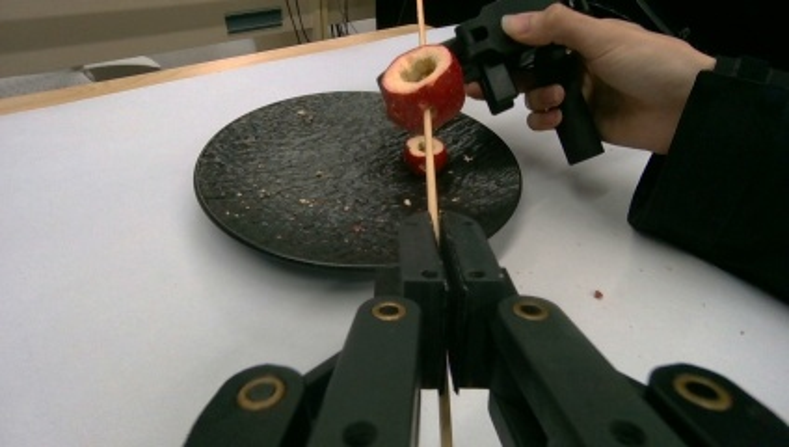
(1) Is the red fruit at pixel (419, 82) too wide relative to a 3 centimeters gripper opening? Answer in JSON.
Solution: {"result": true}
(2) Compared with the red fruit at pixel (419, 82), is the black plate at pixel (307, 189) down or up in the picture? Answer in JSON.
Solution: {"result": "down"}
